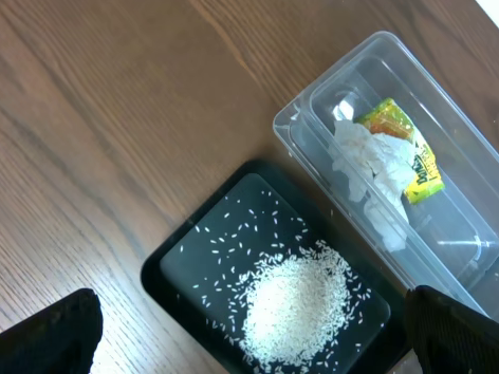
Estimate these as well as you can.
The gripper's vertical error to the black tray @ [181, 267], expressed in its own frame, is 185 millimeters down.
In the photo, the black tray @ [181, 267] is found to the left of the gripper.
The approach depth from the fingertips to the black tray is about 238 millimeters.
